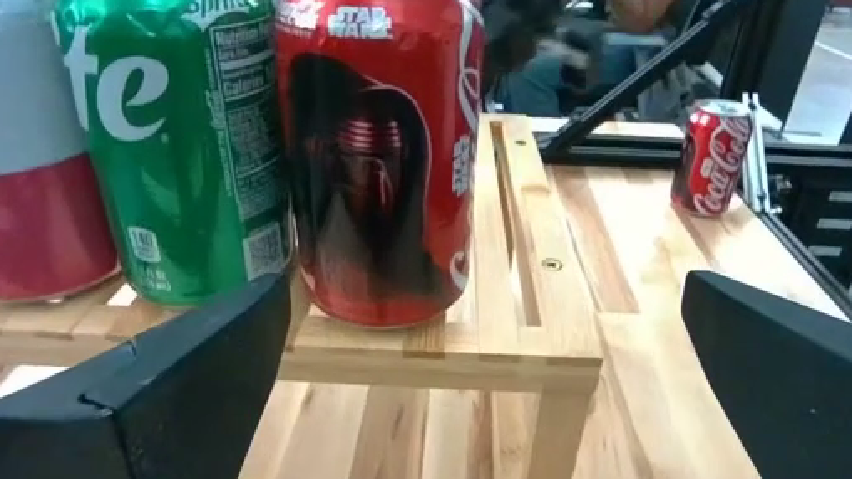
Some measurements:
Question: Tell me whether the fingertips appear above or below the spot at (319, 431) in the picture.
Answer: Above

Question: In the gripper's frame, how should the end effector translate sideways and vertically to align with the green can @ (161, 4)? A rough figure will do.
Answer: 0.09 m to the left, then 0.06 m up

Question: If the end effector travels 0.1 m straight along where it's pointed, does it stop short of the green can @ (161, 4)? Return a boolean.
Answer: False

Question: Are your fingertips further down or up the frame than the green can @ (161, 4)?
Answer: Down

